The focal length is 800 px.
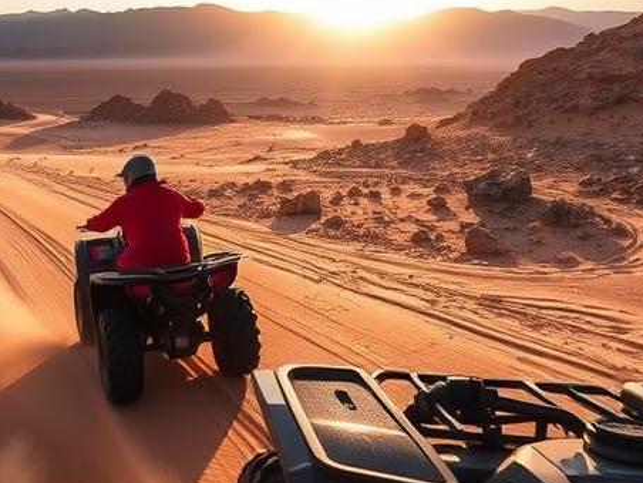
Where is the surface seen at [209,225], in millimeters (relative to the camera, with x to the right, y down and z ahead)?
(-1949, -291, 13428)

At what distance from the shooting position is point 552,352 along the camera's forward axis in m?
7.04

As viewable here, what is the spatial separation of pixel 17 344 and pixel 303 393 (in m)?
4.47

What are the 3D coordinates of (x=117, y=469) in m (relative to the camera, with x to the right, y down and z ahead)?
(-1.21, 1.29, 4.69)

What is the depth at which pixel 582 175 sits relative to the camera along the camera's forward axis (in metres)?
15.5

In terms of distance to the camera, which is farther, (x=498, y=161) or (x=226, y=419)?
(x=498, y=161)

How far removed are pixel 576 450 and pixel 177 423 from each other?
126 inches

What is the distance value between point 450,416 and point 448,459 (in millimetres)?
240

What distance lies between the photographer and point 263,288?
8.89 m

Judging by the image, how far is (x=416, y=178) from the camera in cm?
1689

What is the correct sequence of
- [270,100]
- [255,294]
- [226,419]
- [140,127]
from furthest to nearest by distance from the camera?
1. [270,100]
2. [140,127]
3. [255,294]
4. [226,419]

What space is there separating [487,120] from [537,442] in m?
21.6

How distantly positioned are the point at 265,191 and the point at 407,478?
46.6 ft

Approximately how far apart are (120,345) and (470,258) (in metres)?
6.22

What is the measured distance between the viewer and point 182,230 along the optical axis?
5.81m

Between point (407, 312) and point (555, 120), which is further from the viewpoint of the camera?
point (555, 120)

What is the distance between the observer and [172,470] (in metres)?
4.71

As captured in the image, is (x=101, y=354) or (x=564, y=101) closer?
(x=101, y=354)

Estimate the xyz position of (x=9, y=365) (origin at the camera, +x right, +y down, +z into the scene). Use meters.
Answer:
(-2.51, 0.98, 6.24)

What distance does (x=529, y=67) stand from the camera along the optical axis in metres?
26.4

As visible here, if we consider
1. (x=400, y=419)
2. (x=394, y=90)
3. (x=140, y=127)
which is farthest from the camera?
(x=394, y=90)

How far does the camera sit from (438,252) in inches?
435

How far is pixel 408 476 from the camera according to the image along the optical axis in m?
2.50
